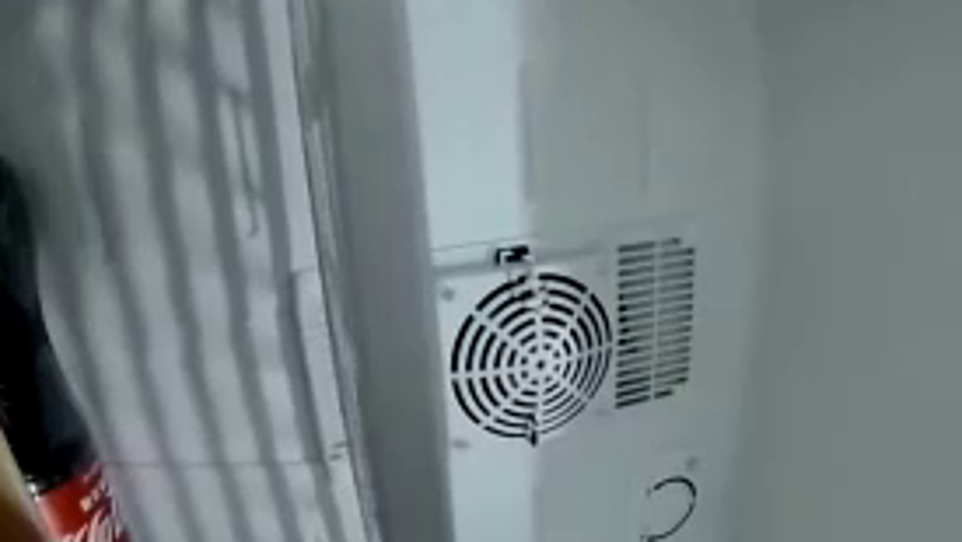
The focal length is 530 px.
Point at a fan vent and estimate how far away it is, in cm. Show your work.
Location: (533, 351)
Edge pixels: (470, 417), (594, 294)
Span in pixels = √((594 - 470)² + (417 - 294)²) = 175 px
Physical span ≈ 8.0 cm
Distance from the camera = focal length · physical span / span in pixels = 530 · 8.0 / 175 = 24.2 cm
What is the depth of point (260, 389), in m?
0.215
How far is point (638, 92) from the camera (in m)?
0.212
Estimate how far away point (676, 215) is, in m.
0.232
